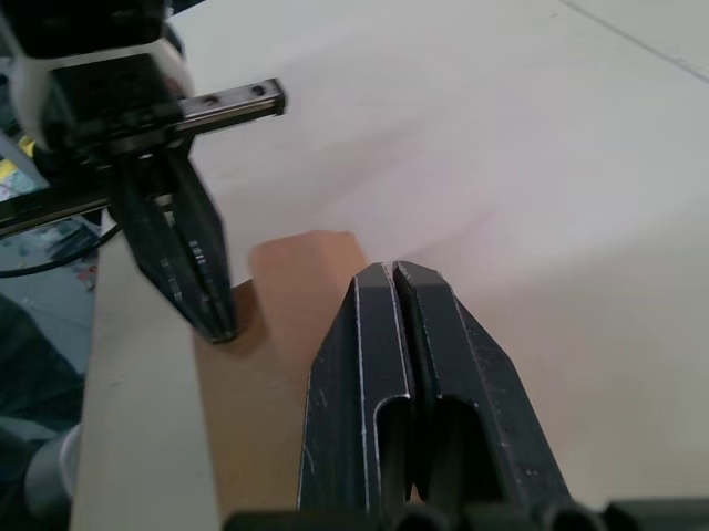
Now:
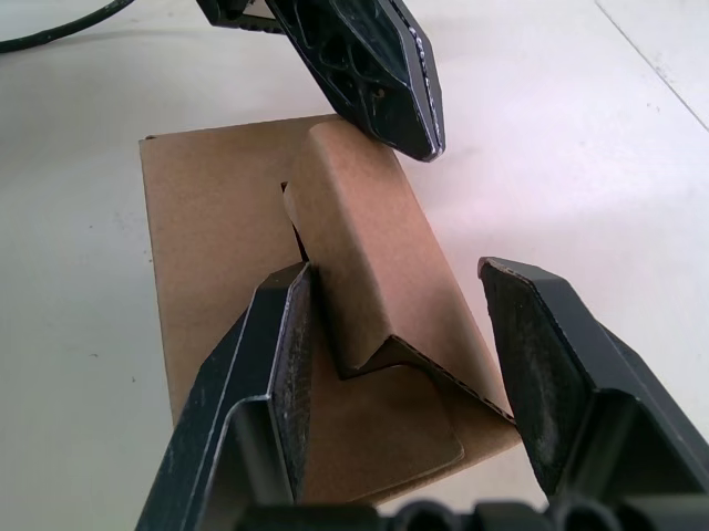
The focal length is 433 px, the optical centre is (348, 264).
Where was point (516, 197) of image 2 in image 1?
[530, 248]
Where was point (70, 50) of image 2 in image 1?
hidden
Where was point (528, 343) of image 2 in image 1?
on the gripper
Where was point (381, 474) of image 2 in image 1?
out of view
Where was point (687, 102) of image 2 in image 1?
out of view
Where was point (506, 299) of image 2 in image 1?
on the gripper
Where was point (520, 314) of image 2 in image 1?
on the gripper
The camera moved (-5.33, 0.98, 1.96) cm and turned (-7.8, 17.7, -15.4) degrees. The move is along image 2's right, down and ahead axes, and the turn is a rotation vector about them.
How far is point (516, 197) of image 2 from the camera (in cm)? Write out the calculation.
Same point in image 1: (530, 248)
Lens distortion: small
Without the rotation = (530, 248) rotated by (7.8, -17.7, 15.4) degrees = (394, 221)
Parallax in x = 394 − 516 = -122 px
Pixels from centre = 394 − 348 = 46 px
Depth = (focal length × move right − pixels from centre × move ahead) ÷ parallax = (433 × (-5.33) − 46 × 1.96) ÷ (-122) = (-2307.89 − 90.16) ÷ (-122) = -2398.05 ÷ (-122) = 19.7 cm
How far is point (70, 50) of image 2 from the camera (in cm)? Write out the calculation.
Same point in image 1: hidden, so can't triangulate
Estimated depth ≈ 22.5 cm
